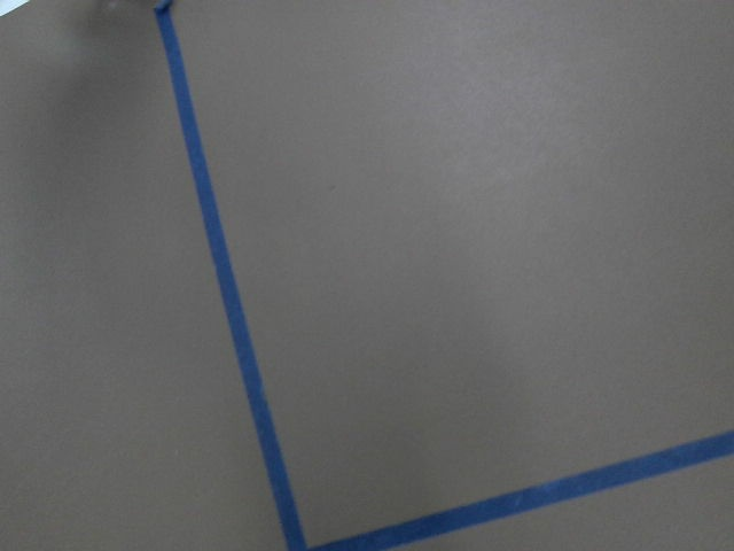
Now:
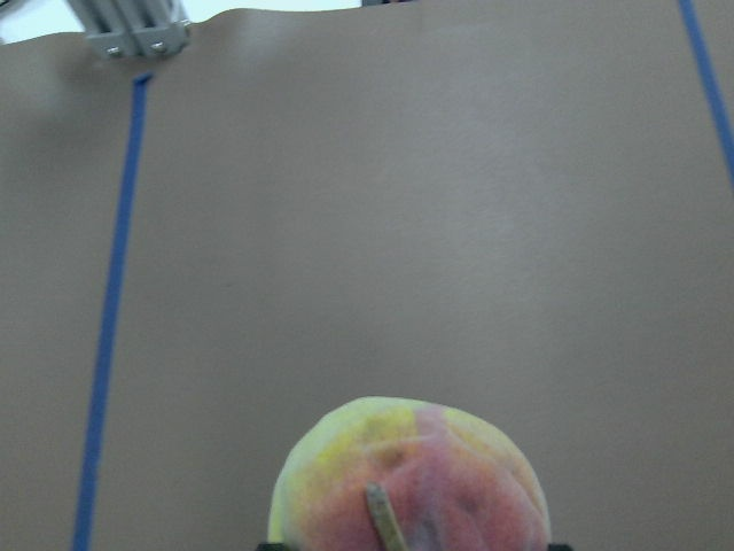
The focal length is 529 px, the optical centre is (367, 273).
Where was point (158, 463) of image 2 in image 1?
[304, 391]
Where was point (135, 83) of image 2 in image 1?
[157, 12]
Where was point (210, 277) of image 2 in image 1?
[300, 192]
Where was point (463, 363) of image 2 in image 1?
[606, 212]
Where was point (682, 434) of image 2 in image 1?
out of view
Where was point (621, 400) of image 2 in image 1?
out of view
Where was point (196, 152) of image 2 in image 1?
[244, 66]
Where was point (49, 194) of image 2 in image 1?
[104, 152]
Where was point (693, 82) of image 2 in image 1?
out of view
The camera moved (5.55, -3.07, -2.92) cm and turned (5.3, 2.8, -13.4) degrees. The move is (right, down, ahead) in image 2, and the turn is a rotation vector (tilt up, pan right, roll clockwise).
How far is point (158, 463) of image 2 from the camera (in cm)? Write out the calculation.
Same point in image 1: (304, 391)
Lens distortion: small
Corrected for the turn = (304, 391) rotated by (-5.3, -2.8, 13.4) degrees = (244, 423)
Parallax in x = 244 - 158 = 86 px
Pixels from centre = 244 - 367 = -123 px
Depth = (focal length * move right - pixels from centre * move ahead) / parallax = (529 * 5.55 - (-123) * (-2.92)) / 86 = (2935.95 - 359.16) / 86 = 2576.79 / 86 = 30.0 cm
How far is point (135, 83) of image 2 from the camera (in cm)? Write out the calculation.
Same point in image 1: (157, 12)
Lens distortion: small
Corrected for the turn = (157, 12) rotated by (-5.3, -2.8, 13.4) degrees = (196, 23)
Parallax in x = 196 - 135 = 61 px
Pixels from centre = 196 - 367 = -171 px
Depth = (focal length * move right - pixels from centre * move ahead) / parallax = (529 * 5.55 - (-171) * (-2.92)) / 61 = (2935.95 - 499.32) / 61 = 2436.63 / 61 = 39.9 cm
